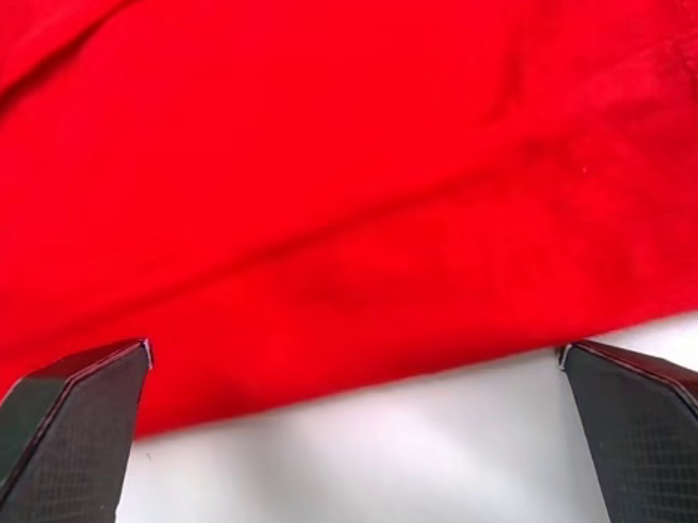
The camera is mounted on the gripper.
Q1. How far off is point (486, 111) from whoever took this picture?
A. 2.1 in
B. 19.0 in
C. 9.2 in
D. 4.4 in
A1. D

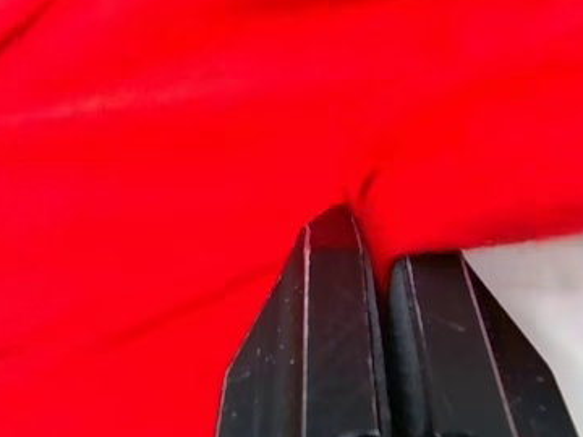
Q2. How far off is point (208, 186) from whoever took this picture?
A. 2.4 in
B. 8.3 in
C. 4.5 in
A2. C

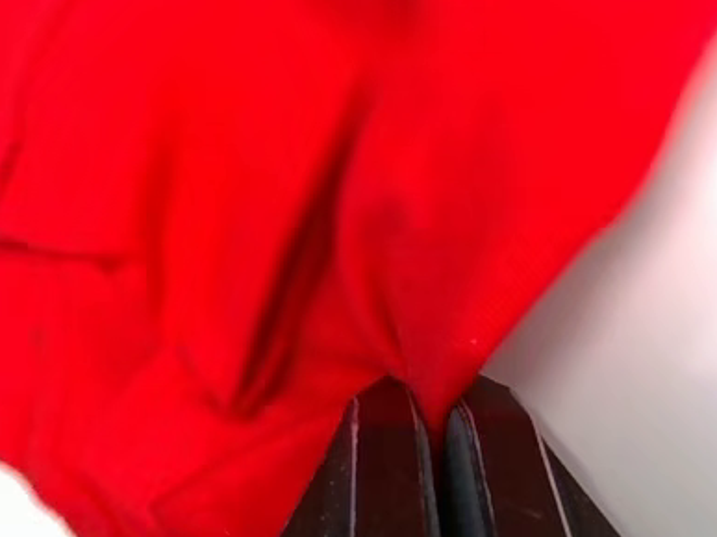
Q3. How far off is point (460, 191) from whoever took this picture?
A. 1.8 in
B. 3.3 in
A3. B

